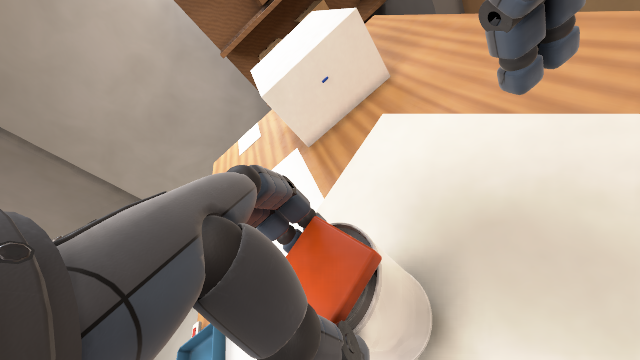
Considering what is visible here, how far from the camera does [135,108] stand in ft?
7.496

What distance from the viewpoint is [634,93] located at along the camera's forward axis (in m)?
0.347

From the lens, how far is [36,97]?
2.034 meters

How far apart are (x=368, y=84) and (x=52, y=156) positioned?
3133 millimetres

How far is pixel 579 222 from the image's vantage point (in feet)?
0.540

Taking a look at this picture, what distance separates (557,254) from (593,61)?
46.2 cm

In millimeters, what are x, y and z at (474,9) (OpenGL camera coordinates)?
(883, 974, -1390)

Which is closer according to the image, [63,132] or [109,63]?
[109,63]

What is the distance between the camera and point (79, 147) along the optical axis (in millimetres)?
2317

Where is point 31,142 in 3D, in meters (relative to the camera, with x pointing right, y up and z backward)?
(-2.591, 0.337, -2.185)

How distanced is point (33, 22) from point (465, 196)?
3002 mm

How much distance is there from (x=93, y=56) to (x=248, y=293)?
113.17 inches

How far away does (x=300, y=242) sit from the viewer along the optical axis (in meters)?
0.153

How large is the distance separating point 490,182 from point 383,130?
0.521ft

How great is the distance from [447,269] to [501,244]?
0.142 ft

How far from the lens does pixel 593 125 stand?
7.60 inches

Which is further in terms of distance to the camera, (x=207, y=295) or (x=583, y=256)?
(x=583, y=256)

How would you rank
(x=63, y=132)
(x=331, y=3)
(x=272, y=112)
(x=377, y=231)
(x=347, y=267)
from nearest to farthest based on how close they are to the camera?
(x=347, y=267) → (x=377, y=231) → (x=272, y=112) → (x=331, y=3) → (x=63, y=132)

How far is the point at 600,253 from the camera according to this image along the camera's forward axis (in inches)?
5.93

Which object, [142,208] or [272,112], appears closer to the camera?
[142,208]

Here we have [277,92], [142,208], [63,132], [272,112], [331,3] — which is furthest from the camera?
[63,132]

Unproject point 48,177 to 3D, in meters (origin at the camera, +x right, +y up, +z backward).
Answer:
(-2.417, 0.022, -2.167)

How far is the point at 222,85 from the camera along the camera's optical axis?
2.400m
